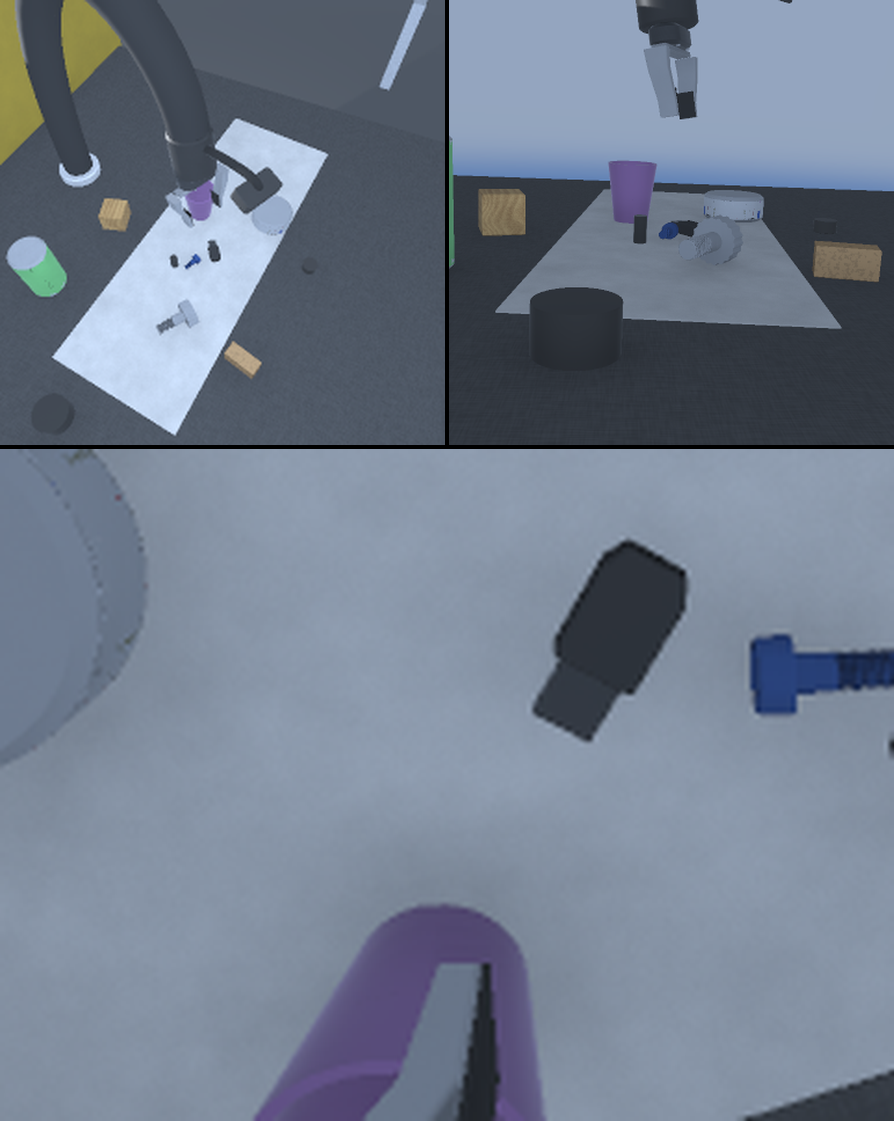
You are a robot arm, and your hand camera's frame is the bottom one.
### Work out how far the spot at 451,901 is from the camera's viewpoint. Measure in centimetres.
32.2 centimeters

### Less than 60 centimeters between the lens and the plug at pixel 609,636?
yes

### What's the camera depth reading for the bolt at pixel 812,673 (centimetres)?
27.0 centimeters

### What is the distance between the bolt at pixel 812,673 and the plug at pixel 609,636, measured point to point (centimetres)?
4.9 centimeters

### Is the spot at 512,882 less than 50 centimeters away from where the picture was taken?
yes

### Looking at this photo, what's the depth of the cup at pixel 378,1044 (centimetres)?
25.5 centimeters

### So how far away from us is the spot at 776,466 in this picture (centimetres)?
26.5 centimeters

